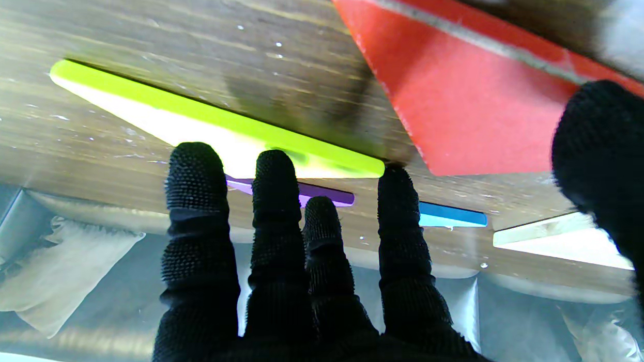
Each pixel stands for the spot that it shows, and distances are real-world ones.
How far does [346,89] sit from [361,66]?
0.012 m

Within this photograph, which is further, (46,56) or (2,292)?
(2,292)

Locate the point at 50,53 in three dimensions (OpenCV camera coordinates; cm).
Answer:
(-9.4, -4.4, 9.7)

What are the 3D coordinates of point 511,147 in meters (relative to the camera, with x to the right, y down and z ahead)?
(0.063, -0.011, 0.093)

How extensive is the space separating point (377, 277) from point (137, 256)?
427 millimetres

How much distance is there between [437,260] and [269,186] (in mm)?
401

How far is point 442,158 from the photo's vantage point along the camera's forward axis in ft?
0.353

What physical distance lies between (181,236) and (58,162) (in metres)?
0.254

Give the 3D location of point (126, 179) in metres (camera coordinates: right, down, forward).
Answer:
(-0.186, -0.001, 0.271)

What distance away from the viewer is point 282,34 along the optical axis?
2.91 inches

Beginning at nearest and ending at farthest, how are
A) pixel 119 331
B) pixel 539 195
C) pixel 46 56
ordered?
pixel 46 56 < pixel 539 195 < pixel 119 331

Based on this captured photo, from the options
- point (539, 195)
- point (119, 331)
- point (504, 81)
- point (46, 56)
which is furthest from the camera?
point (119, 331)

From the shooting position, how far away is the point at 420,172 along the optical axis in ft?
0.469

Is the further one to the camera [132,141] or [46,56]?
[132,141]

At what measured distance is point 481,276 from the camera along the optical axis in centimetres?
54.0

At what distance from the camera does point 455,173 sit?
11.8 cm

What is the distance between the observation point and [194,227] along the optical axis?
8.7 centimetres

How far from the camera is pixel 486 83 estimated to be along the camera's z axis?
6.8cm

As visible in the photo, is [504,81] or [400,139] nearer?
[504,81]

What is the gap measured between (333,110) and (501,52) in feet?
0.183

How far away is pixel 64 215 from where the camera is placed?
49.9 centimetres

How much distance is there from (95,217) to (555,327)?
2.862ft

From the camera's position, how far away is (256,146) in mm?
127
